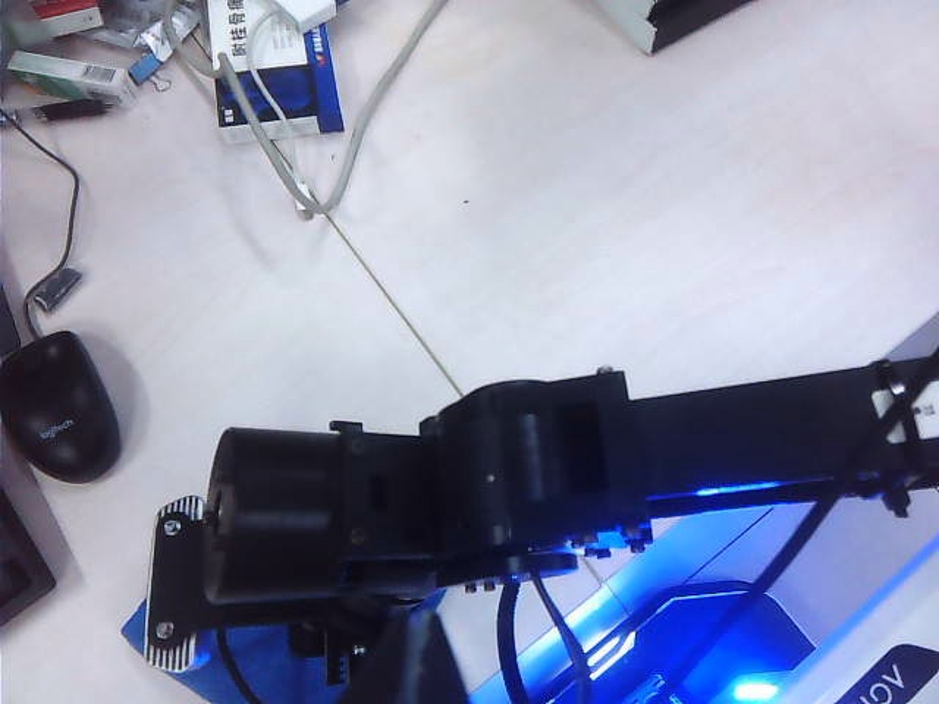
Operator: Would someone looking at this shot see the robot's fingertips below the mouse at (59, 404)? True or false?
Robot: True
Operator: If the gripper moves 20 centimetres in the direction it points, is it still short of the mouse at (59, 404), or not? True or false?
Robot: True
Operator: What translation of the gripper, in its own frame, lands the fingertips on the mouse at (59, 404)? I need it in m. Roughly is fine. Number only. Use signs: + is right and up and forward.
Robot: [-0.27, -0.16, 0.30]
